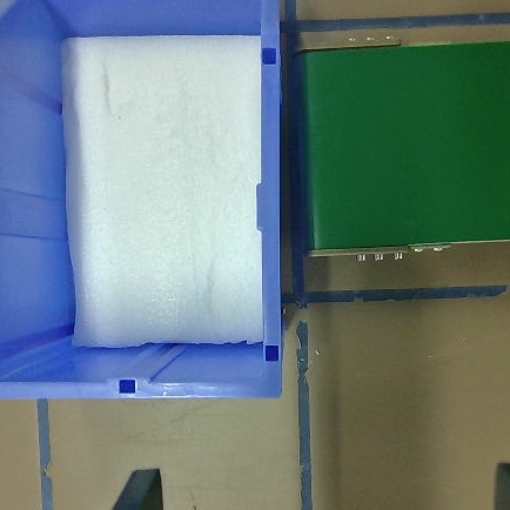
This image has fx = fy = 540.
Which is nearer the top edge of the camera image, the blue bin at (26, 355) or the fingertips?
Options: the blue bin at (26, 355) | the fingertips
the blue bin at (26, 355)
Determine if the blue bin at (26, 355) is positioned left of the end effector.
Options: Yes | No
Yes
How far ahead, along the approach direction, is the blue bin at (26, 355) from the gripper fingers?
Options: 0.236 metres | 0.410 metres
0.236 metres
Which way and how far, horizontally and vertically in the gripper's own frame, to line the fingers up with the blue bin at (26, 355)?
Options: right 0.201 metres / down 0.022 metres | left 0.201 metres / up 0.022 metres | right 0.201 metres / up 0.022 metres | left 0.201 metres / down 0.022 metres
left 0.201 metres / down 0.022 metres
